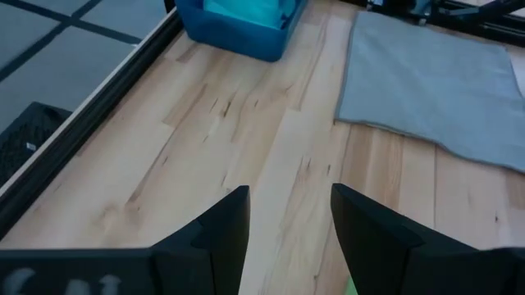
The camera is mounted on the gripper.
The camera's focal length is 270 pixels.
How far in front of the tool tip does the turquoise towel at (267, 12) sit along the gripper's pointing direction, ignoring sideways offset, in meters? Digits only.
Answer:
0.427
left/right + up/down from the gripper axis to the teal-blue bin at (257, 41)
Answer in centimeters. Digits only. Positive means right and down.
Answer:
-2.2, -7.4
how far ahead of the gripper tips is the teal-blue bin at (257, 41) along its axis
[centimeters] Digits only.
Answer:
35.0
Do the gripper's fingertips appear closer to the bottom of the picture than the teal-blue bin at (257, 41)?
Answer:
yes
